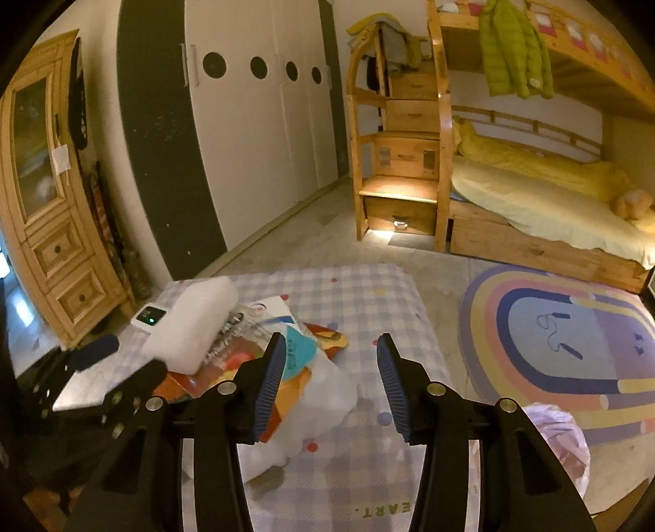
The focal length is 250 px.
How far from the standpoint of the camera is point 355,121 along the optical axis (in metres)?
1.033

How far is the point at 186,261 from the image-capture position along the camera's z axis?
107.2cm

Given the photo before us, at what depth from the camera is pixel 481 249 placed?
108.1cm

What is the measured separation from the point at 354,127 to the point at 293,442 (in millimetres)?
1215

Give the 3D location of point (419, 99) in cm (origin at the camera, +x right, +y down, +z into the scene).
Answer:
(61.6, -124.3, 134.6)

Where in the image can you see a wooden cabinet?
(49, 213)

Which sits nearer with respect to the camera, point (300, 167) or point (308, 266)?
point (308, 266)

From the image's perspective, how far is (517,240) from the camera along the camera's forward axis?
95.6cm

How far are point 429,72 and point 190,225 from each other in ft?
6.633

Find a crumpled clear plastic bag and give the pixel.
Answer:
[324,397]

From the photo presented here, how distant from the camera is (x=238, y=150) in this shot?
1.195m

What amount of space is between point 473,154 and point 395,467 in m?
1.996

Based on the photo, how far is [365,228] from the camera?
1438mm

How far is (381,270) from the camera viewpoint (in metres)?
0.401

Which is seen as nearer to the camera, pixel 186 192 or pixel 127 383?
pixel 127 383

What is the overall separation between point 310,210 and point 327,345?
1706 millimetres

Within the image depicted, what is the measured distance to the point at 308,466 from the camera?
171 millimetres

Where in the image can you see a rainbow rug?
[573,340]

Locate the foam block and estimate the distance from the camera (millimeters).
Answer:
(193,323), 185 millimeters

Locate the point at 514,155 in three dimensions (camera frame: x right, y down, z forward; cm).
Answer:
(148.3, -99.7, 145.0)

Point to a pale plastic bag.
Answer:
[561, 442]

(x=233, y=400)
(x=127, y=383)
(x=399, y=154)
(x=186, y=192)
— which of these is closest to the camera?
(x=233, y=400)
